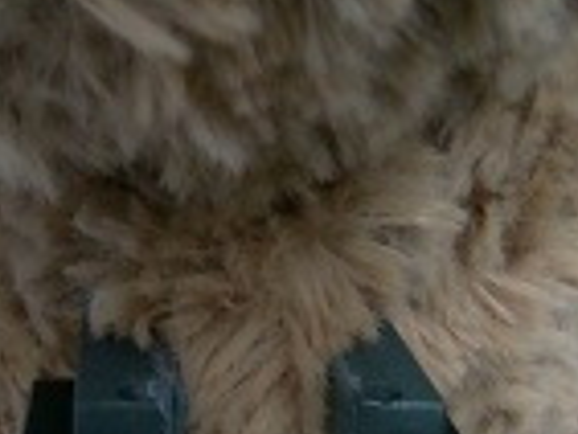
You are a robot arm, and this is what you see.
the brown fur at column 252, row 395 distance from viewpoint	8.7 centimetres
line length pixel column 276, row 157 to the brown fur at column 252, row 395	2.3 centimetres
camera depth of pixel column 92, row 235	9.2 centimetres
